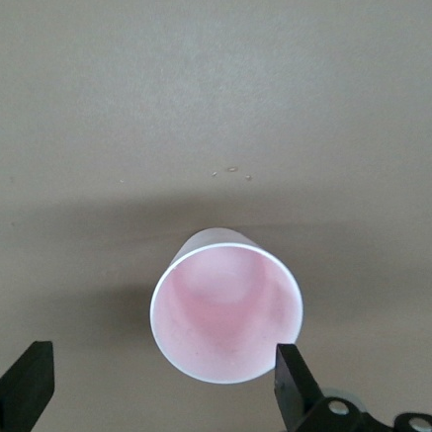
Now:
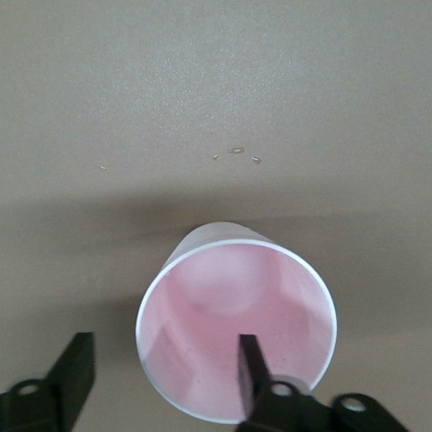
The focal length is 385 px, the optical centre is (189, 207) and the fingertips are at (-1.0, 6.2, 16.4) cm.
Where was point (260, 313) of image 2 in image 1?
[248, 303]
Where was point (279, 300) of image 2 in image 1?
[263, 294]
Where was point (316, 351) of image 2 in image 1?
[287, 328]
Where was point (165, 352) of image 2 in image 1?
[172, 332]
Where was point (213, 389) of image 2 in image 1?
[208, 359]
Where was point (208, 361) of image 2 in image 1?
[205, 338]
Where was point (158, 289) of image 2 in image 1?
[166, 282]
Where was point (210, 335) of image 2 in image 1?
[207, 319]
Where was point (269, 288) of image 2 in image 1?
[256, 284]
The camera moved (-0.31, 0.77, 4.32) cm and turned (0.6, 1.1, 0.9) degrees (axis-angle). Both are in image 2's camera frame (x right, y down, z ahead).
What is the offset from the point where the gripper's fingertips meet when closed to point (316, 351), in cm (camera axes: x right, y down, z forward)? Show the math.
In image 1: (287, 328)
Lens distortion: small
Without the rotation = (287, 328) rotated by (-0.6, -1.1, -0.9) degrees = (281, 330)
Disparity in x = 281 - 316 = -35 px
Pixels from centre = 281 - 189 = 92 px
Depth = (focal length * move right - pixels from centre * move ahead) / disparity = (385 * (-0.31) - 92 * 4.32) / (-35) = (-119.35 - 397.44) / (-35) = -516.79 / (-35) = 14.8 cm
Right of the camera = (x - centre x) * depth / focal length = (316 - 189) * 14.8 / 385 = 4.9 cm
Down from the camera = (y - centre y) * depth / focal length = (351 - 207) * 14.8 / 385 = 5.5 cm
From the fingertips = (right, down, depth) - fingertips = (4.9, 5.5, 14.8) - (-1.0, 6.2, 16.4) = (5.9, -0.7, -1.6) cm
Would the fingertips close on that exact spot? no
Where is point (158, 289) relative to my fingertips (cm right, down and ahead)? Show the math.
In image 1: (166, 282)
Lens distortion: small
Without the rotation = (166, 282) rotated by (-0.6, -1.1, -0.9) degrees = (160, 287)
Disparity in x = 160 - 158 = 2 px, too small to triangulate
Estimated depth: about 16.2 cm
Right of the camera = (x - centre x) * depth / focal length = (158 - 189) * 16.2 / 385 = -1.3 cm
Down from the camera = (y - centre y) * depth / focal length = (289 - 207) * 16.2 / 385 = 3.5 cm
From the fingertips = (right, down, depth) - fingertips = (-1.3, 3.5, 16.2) - (-1.0, 6.2, 16.4) = (-0.3, -2.7, -0.2) cm
Would the fingertips close on that exact spot? no
